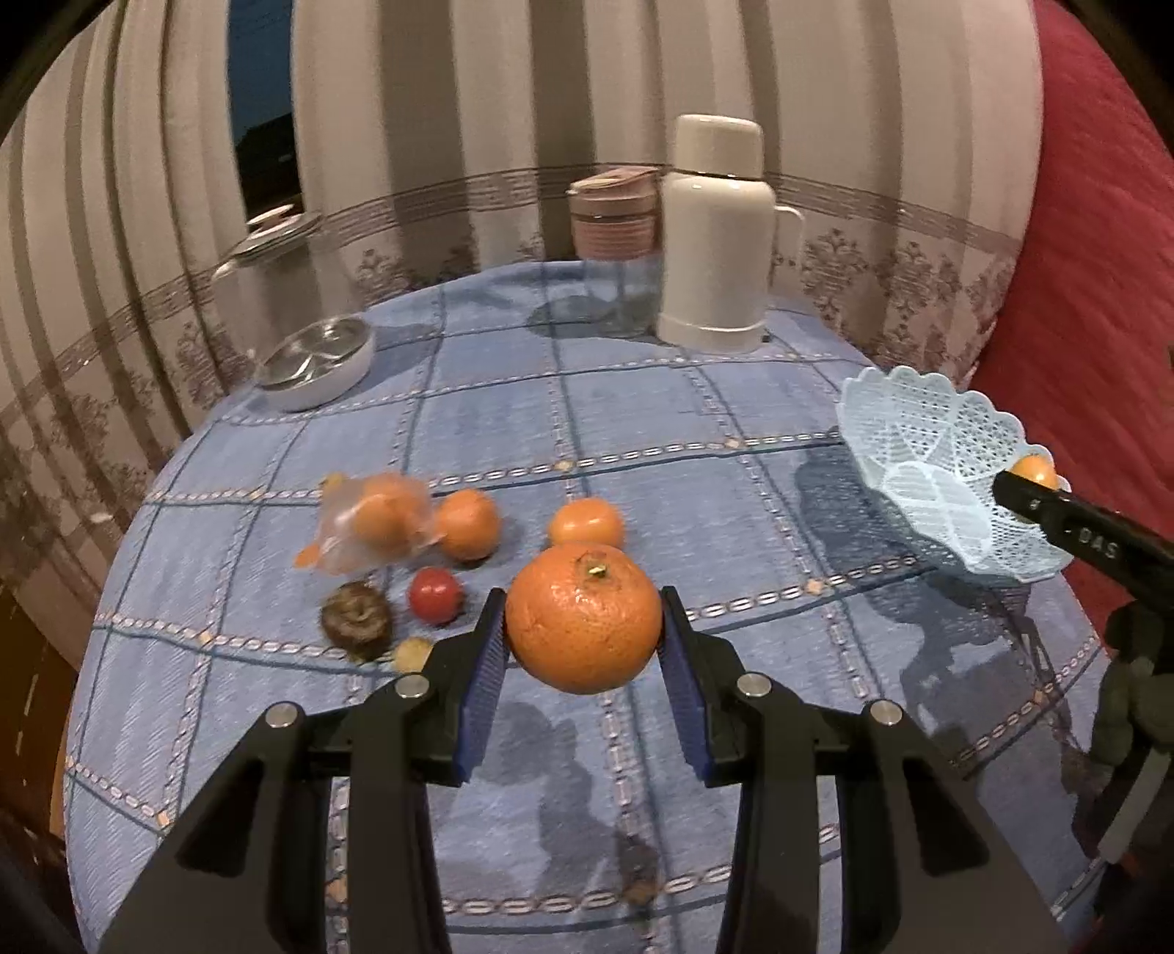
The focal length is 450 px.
Query: The camera defines the axes x right, y down, z forward. What's the position of the mandarin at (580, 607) relative to it in mm?
Result: (0, 27, 98)
